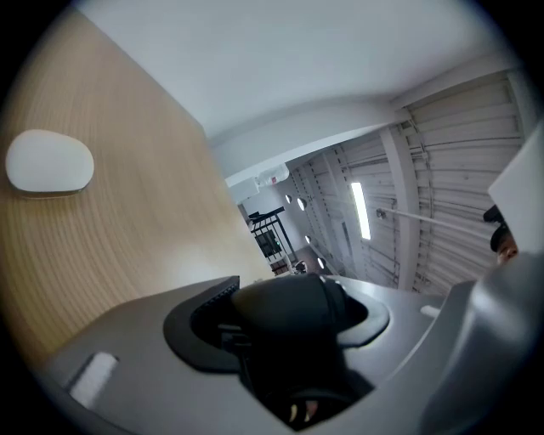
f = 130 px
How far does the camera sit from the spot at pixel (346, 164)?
2465 mm

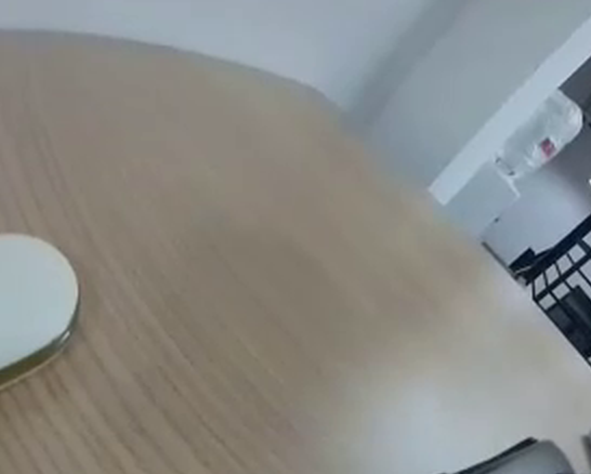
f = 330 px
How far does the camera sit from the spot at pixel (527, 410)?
196 mm

